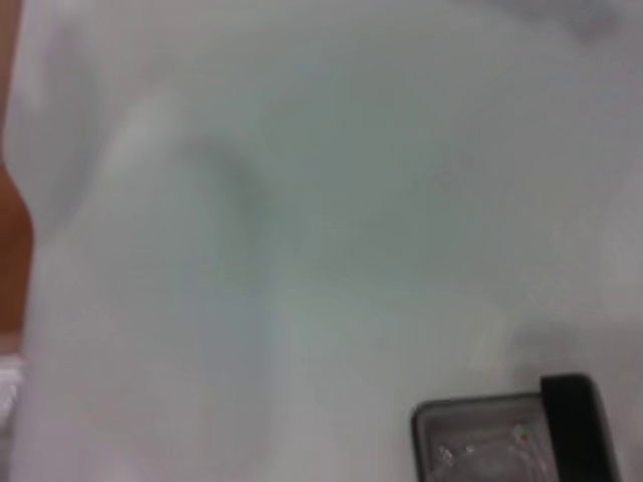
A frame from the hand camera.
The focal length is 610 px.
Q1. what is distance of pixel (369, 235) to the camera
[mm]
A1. 322

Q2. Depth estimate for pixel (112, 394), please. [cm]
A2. 29.4

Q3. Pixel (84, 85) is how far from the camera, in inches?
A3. 14.0

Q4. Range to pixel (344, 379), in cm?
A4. 29.5

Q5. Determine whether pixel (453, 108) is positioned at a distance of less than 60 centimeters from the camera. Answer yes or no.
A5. Yes.

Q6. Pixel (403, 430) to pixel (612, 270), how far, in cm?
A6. 13.4

